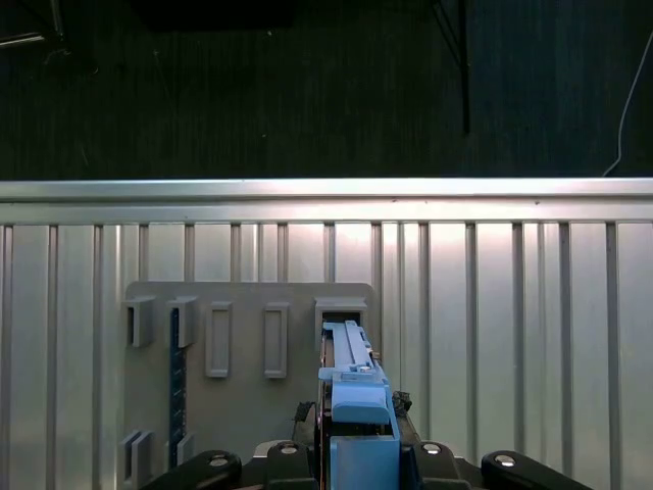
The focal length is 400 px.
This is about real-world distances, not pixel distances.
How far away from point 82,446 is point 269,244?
23.4cm

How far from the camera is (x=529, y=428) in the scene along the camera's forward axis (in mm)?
335

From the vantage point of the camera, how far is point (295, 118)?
1.151m

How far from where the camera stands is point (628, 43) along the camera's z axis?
45.69 inches

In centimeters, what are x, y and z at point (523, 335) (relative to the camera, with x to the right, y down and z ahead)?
(16.6, 7.2, 33.7)

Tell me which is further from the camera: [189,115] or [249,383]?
[189,115]

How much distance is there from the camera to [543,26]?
115.7 centimetres

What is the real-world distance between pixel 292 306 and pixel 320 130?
35.69 inches

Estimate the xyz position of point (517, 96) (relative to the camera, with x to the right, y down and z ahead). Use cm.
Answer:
(54.8, -43.9, 114.8)

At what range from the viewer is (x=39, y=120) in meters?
1.164

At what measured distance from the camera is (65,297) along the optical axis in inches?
13.41

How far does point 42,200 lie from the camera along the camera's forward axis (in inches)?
13.49

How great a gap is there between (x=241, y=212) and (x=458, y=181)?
0.186 metres

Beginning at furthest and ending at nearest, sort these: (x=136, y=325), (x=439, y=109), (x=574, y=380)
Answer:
(x=439, y=109) > (x=574, y=380) > (x=136, y=325)

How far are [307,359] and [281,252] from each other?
9.1cm

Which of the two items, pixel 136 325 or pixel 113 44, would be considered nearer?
pixel 136 325

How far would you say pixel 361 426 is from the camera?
125 millimetres

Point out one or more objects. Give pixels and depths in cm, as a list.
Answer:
- disk [351,393]: 13.1 cm
- holder plate [245,347]: 32.7 cm
